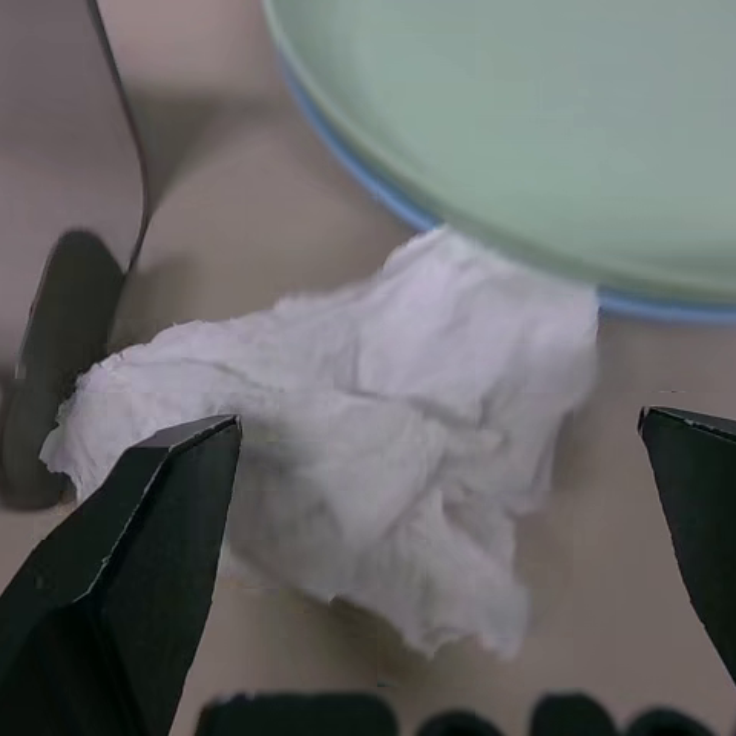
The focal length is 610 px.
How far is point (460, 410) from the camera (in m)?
0.101
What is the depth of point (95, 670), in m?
0.061
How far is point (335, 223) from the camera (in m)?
0.139
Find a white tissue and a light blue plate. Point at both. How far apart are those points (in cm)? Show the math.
White tissue: pixel (347, 443), depth ≈ 9.7 cm
Light blue plate: pixel (684, 310), depth ≈ 11.5 cm
Difference across the image ≈ 6.8 cm
Depth difference = 11.5 - 9.7 = 1.8 cm
Straight-line distance = √(difference across the image² + depth difference²) = √(6.8² + 1.8²) = 7.0 cm
